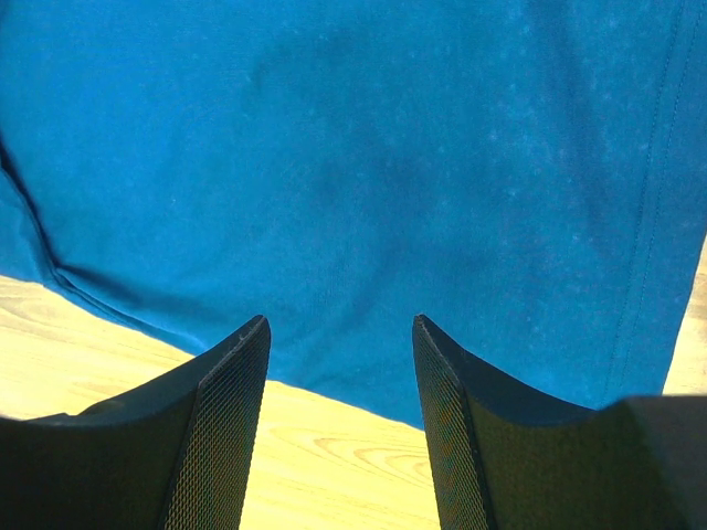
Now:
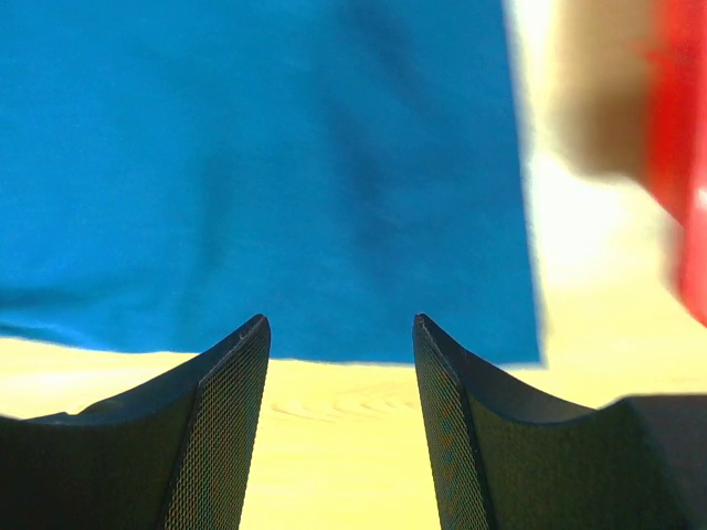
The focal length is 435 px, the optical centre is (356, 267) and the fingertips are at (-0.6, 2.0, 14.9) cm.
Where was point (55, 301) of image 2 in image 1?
[197, 315]
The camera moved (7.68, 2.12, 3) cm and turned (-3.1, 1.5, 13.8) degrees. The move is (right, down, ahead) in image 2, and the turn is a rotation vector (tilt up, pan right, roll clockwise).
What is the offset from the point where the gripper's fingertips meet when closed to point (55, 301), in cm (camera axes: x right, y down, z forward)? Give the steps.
Match in image 1: (197, 315)
Lens distortion: small
Corrected for the turn = (197, 315) rotated by (3.1, -1.5, -13.8) degrees = (199, 330)
Parallax in x = 199 - 55 = 144 px
Pixels from centre = 199 - 356 = -157 px
Depth = (focal length * move right - pixels from centre * move ahead) / parallax = (435 * 7.68 - (-157) * 3) / 144 = (3340.8 - (-471)) / 144 = 3811.8 / 144 = 26.5 cm
Right of the camera ~ -18.6 cm
Down from the camera ~ 2.1 cm
Offset = (right, down, depth) - fingertips = (-18.6, 2.1, 26.5) - (-0.6, 2.0, 14.9) = (-18.0, 0.1, 11.6) cm
Between the fingers? no
